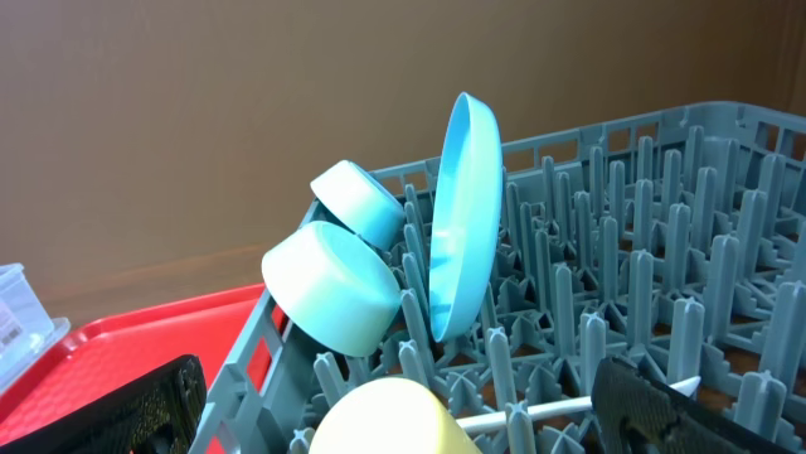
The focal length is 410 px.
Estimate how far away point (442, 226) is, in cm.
39.9
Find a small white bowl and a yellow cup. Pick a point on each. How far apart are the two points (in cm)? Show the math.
Small white bowl: pixel (331, 283), depth ≈ 28.4 cm
Yellow cup: pixel (391, 418), depth ≈ 16.1 cm
Difference in the image plane ≈ 5.6 cm
Depth difference = 28.4 - 16.1 = 12.3 cm
Straight-line distance = √(difference in the image plane² + depth difference²) = √(5.6² + 12.3²) = 13.5 cm
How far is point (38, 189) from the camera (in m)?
0.62
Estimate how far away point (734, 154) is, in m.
0.45
